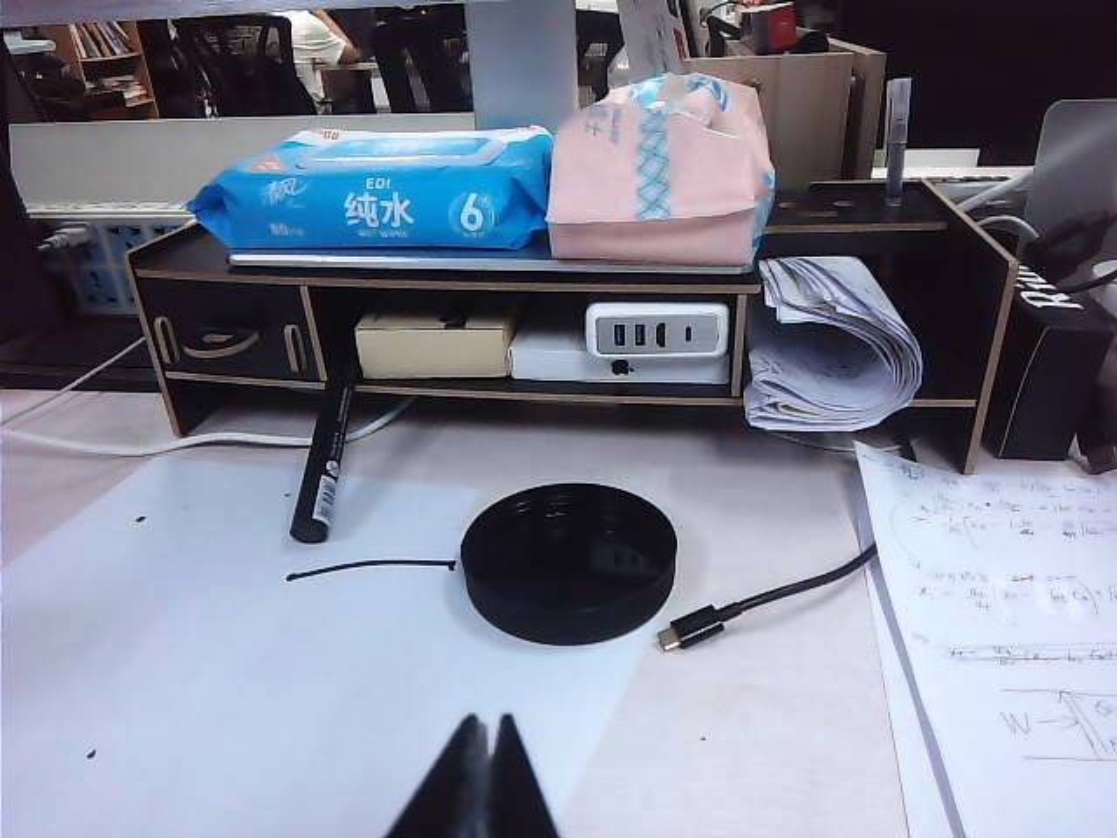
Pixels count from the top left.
Of the blue wipes pack at (323,187) and the black round disc at (568,563), the lower depth value goes to the black round disc.
The black round disc at (568,563) is approximately 10 cm in width.
The pink tissue pack at (660,170) is at a depth of 40 cm.
